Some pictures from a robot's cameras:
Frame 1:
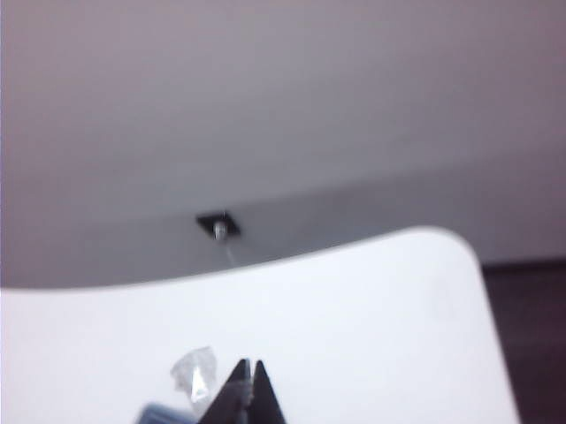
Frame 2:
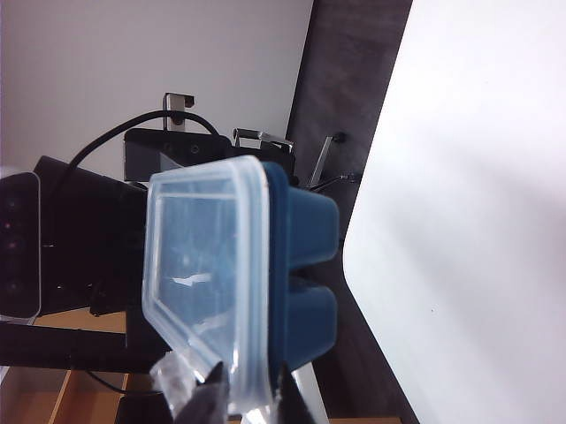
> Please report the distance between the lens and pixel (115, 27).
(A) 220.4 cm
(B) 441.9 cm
(A) 220.4 cm
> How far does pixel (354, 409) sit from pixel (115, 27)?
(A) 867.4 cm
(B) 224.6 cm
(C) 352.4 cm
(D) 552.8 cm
(B) 224.6 cm
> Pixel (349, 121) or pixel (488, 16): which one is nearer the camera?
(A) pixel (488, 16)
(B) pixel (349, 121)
(A) pixel (488, 16)
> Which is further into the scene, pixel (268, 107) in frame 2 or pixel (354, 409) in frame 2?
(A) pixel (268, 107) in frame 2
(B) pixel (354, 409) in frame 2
(A) pixel (268, 107) in frame 2
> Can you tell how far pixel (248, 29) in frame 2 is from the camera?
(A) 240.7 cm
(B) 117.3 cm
(A) 240.7 cm
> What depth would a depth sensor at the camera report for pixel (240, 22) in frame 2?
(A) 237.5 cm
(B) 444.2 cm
(A) 237.5 cm
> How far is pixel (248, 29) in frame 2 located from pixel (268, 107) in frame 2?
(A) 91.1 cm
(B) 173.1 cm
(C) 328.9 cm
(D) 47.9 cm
(D) 47.9 cm
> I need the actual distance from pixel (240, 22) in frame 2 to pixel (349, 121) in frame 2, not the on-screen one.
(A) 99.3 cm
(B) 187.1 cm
(A) 99.3 cm
